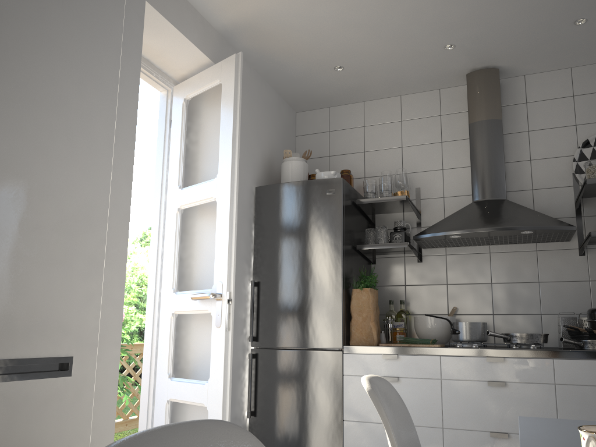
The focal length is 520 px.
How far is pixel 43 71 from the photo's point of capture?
45.6 inches

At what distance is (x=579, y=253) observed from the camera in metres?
3.05

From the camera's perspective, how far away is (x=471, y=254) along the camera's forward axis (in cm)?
329

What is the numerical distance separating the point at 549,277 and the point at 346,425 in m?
1.51

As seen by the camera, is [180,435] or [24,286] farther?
[24,286]

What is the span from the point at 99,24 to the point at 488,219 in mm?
2268

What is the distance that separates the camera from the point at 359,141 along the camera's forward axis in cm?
372

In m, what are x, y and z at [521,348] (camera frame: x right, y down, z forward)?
(1.08, 0.51, 2.51)

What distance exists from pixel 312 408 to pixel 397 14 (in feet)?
7.12

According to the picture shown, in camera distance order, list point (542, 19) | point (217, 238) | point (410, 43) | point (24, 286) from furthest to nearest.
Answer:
1. point (410, 43)
2. point (542, 19)
3. point (217, 238)
4. point (24, 286)

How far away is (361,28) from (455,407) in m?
2.08

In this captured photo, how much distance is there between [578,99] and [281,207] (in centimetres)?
196

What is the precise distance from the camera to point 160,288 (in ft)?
9.32

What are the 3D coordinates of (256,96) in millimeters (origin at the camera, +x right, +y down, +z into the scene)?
(-266, -954, 3340)

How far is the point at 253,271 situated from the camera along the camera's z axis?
313 centimetres

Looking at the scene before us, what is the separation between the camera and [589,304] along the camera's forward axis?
9.82ft

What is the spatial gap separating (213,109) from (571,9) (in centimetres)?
198

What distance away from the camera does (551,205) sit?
3159 mm

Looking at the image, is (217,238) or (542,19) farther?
(542,19)

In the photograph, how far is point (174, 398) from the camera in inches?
102

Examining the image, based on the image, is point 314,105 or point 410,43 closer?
point 410,43

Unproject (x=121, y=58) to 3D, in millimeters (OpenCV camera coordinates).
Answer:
(-479, -502, 1399)

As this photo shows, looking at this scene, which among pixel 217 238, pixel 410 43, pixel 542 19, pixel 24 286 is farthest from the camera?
pixel 410 43
